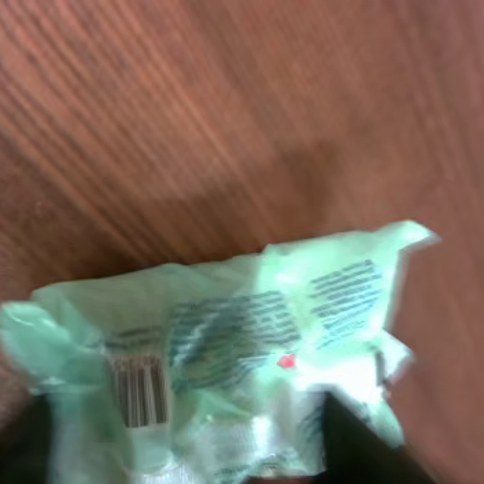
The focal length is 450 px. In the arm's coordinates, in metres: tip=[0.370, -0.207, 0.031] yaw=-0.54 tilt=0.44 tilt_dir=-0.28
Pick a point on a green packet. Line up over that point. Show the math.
Green packet: pixel (183, 358)
Going straight down, the gripper lands at: (175, 394)
Offset right in the picture ≈ 0.004 m
Offset up in the picture ≈ 0.005 m
Picture right, in the arm's axes = (cos(yaw), sin(yaw)) = (cos(-0.54), sin(-0.54)) = (0.858, -0.514)
Picture up, in the arm's axes = (-sin(yaw), cos(yaw)) = (0.514, 0.858)
Move = offset right × picture right + offset up × picture up = 0.004 × (0.858, -0.514) + 0.005 × (0.514, 0.858) = (0.006, 0.002) m
Goal = tip + move = (0.370, -0.207) + (0.006, 0.002) = (0.376, -0.205) m
Distance to move = √(0.006² + 0.002²) = 0.006 m
Lined up before the move (within 0.02 m)? 0.006 < 0.02, so yes
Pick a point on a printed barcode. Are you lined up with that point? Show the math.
Printed barcode: pixel (137, 371)
Going straight down, the gripper lands at: (175, 394)
Offset right in the picture ≈ -0.006 m
Offset up in the picture ≈ 0.004 m
Picture right, in the arm's axes = (cos(yaw), sin(yaw)) = (cos(-0.54), sin(-0.54)) = (0.858, -0.514)
Picture up, in the arm's axes = (-sin(yaw), cos(yaw)) = (0.514, 0.858)
Move = offset right × picture right + offset up × picture up = -0.006 × (0.858, -0.514) + 0.004 × (0.514, 0.858) = (-0.003, 0.007) m
Goal = tip + move = (0.370, -0.207) + (-0.003, 0.007) = (0.367, -0.200) m
Distance to move = √((-0.003)² + 0.007²) = 0.008 m
Lined up (within 0.02 m)? 0.008 < 0.02, so yes
